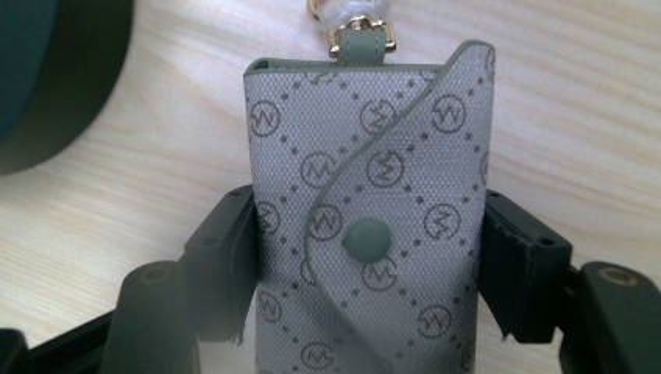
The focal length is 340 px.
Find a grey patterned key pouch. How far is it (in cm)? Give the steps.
Position in the image: (370, 133)
Endpoints: (258, 208), (482, 208)
Apparent span = 482 - 258 = 224 px
Actual span ≈ 5.3 cm
Distance = focal length × actual span / apparent span = 340 × 5.3 / 224 = 8.0 cm
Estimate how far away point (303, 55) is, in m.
0.122
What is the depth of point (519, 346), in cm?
13.5
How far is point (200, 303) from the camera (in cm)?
6.8
